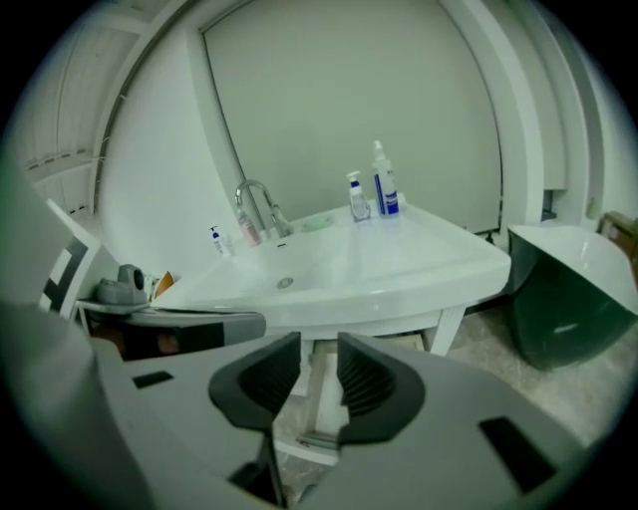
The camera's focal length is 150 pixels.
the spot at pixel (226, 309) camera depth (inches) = 8.8
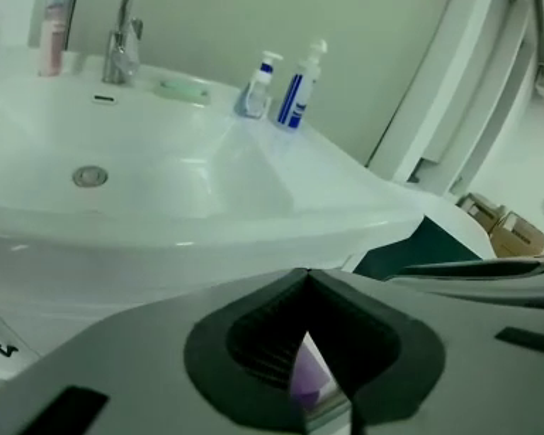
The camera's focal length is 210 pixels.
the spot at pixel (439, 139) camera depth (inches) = 55.1
